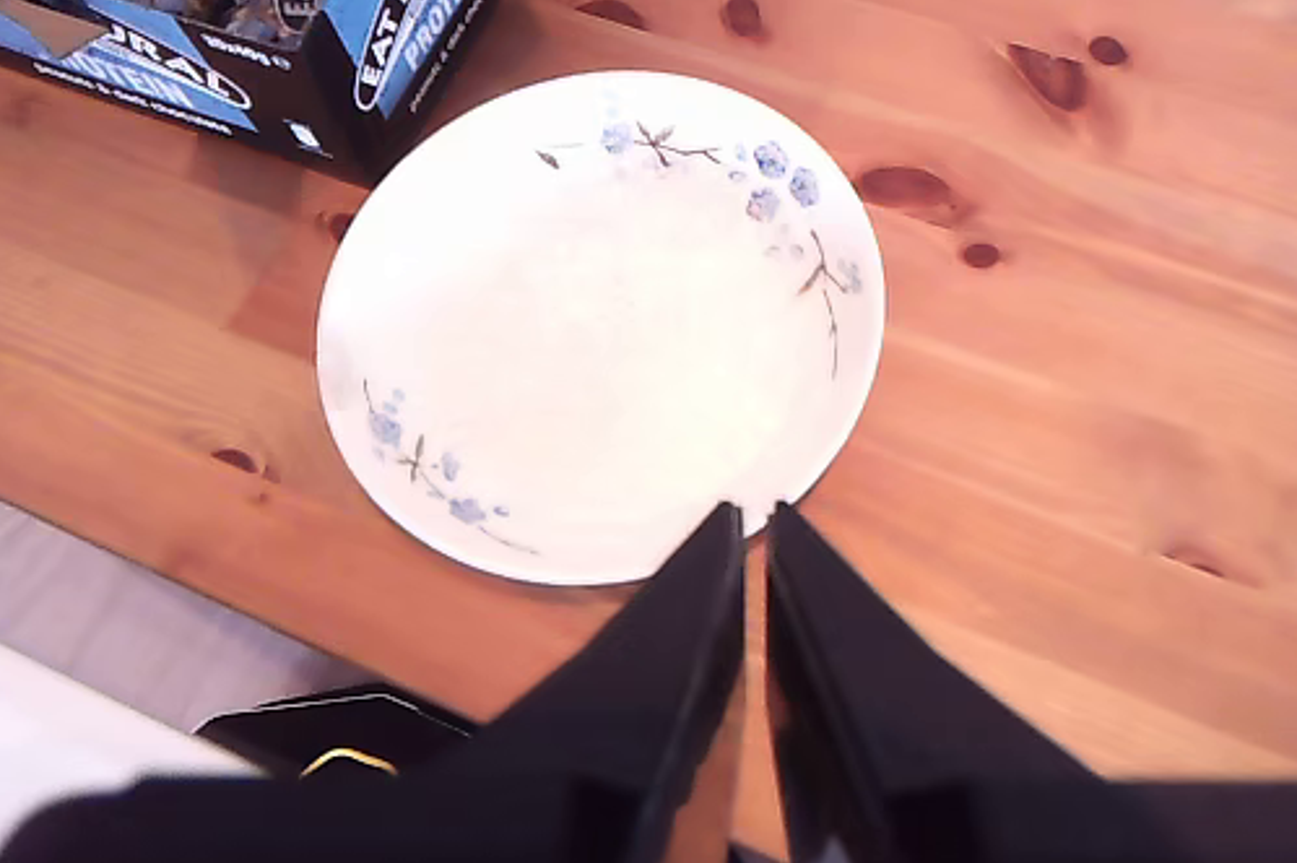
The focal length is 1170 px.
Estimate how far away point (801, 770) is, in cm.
10.1
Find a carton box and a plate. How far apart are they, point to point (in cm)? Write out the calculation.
Carton box: at (339, 102), depth ≈ 42.5 cm
Plate: at (604, 305), depth ≈ 43.4 cm
Offset across the image ≈ 11.9 cm
Depth offset = 43.4 - 42.5 = 0.9 cm
Distance = √(offset across the image² + depth offset²) = √(11.9² + 0.9²) = 11.9 cm
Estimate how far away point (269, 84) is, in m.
0.420
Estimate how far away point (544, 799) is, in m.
0.056
